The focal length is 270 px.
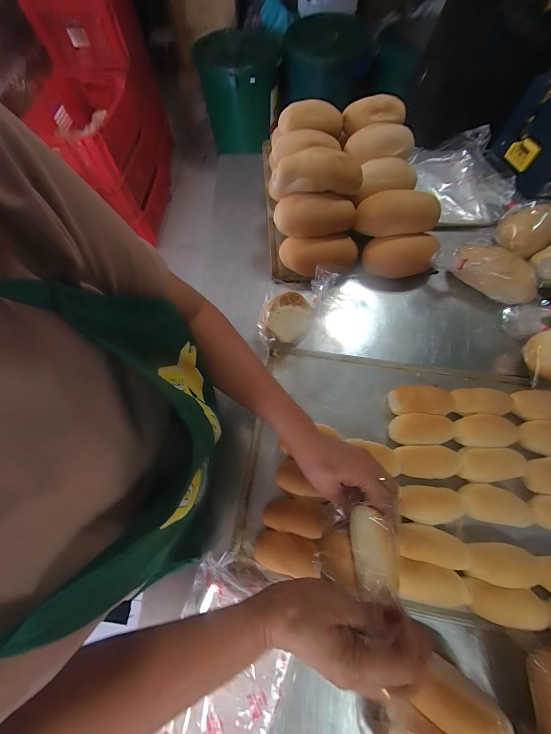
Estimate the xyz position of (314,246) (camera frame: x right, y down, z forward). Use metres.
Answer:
(0.068, -0.211, 0.472)

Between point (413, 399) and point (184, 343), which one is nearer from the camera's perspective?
point (184, 343)

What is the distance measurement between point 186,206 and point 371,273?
63.31 inches

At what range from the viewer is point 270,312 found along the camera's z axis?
43.6cm

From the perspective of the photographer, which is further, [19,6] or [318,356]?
[19,6]

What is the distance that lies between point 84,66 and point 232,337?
156.1 centimetres

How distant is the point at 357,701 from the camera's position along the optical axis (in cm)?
30.1

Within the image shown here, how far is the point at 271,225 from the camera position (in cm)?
56.9

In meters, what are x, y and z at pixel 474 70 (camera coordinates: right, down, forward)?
(0.542, -0.806, 0.732)

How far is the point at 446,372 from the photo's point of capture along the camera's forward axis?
43.5 cm

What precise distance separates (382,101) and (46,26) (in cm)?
143.3

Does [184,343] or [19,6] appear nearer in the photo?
[184,343]

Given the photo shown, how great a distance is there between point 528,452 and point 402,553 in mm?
232

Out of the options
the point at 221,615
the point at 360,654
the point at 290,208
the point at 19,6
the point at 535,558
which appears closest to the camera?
the point at 360,654

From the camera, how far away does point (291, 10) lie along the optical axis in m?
1.275

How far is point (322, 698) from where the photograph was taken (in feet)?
0.995

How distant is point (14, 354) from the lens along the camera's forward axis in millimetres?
131

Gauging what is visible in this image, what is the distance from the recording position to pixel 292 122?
575 mm

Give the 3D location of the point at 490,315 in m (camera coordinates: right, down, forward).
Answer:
(0.379, -0.091, 0.475)

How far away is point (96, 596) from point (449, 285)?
25.02 inches

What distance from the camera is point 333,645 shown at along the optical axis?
0.204 m

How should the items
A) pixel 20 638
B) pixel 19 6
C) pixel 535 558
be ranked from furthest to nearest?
pixel 19 6 > pixel 535 558 > pixel 20 638

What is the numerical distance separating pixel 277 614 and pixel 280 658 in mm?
147
